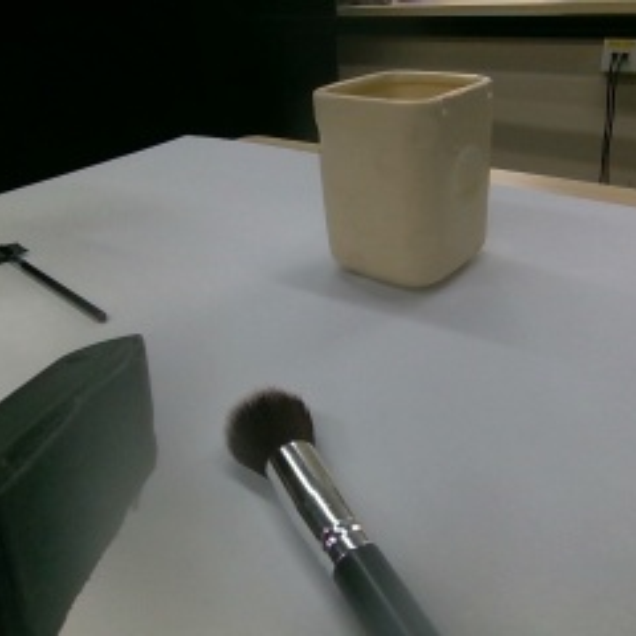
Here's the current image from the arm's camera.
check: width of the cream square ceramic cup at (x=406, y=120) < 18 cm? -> Yes
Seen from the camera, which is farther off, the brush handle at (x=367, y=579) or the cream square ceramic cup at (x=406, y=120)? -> cream square ceramic cup
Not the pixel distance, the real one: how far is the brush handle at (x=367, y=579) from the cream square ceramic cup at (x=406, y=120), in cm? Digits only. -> 20.9
